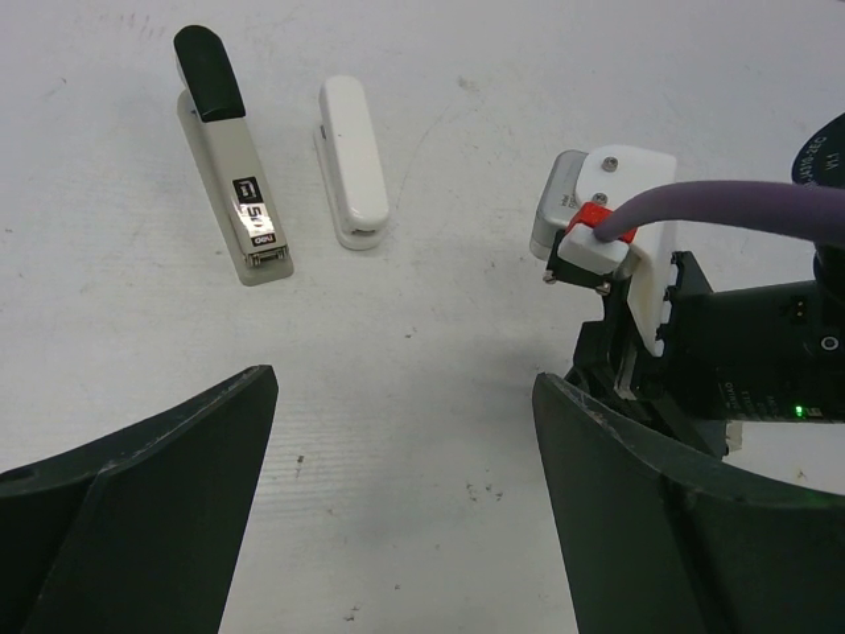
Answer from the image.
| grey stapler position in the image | x=231, y=172 |
